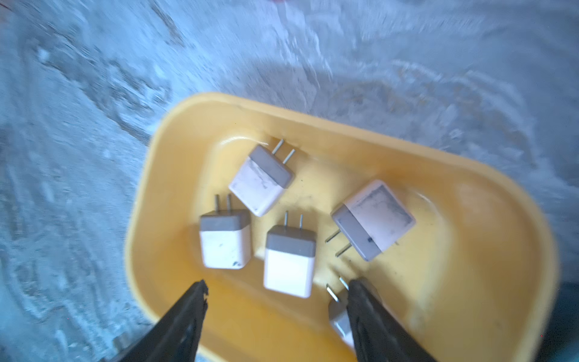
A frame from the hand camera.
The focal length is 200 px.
Operator: Okay, the spot at 507,66 versus the spot at 163,80: which one's closer to the camera?
Robot: The spot at 507,66, it seems.
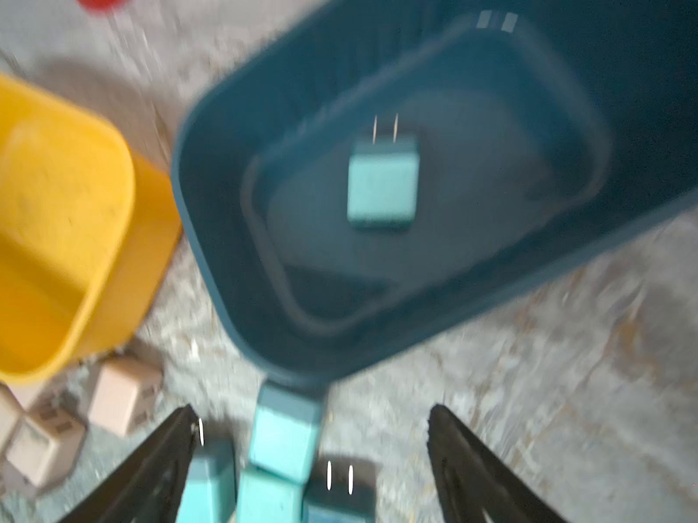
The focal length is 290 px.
Operator: Okay, the spot at 39,316 versus the spot at 173,173: which one's closer to the camera?
Robot: The spot at 173,173, it seems.
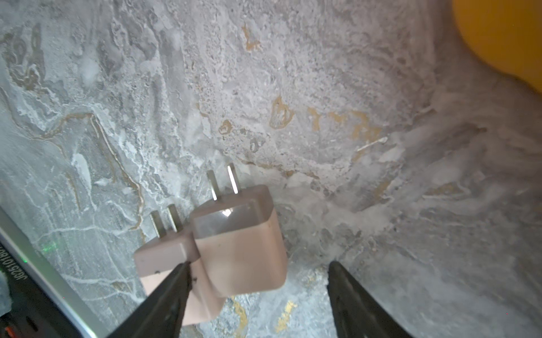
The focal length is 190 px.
Operator: Okay, the spot at 316,159 versus the spot at 65,216: which one's closer to the camera?
Robot: The spot at 316,159, it seems.
